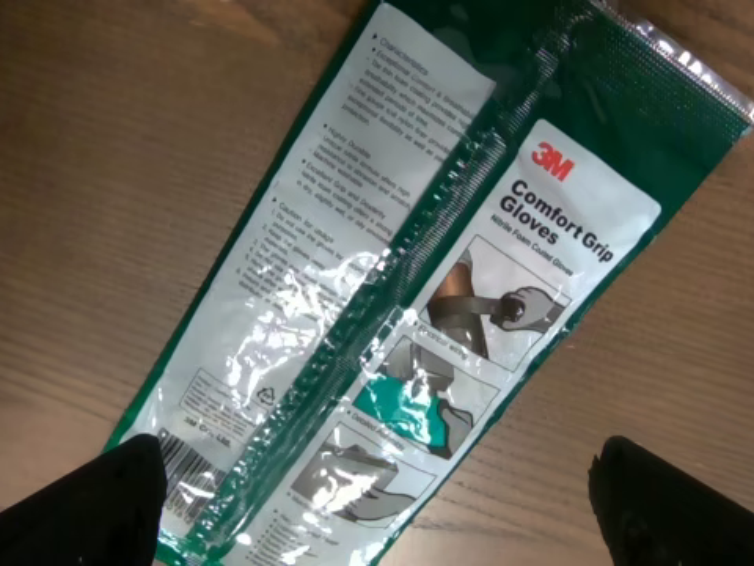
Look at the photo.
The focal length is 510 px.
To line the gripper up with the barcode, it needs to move 7.9cm left.
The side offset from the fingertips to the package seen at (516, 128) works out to 5.0cm right.
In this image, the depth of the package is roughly 17.9cm.
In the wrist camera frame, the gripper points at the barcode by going down.
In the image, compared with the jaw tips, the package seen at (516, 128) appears higher.
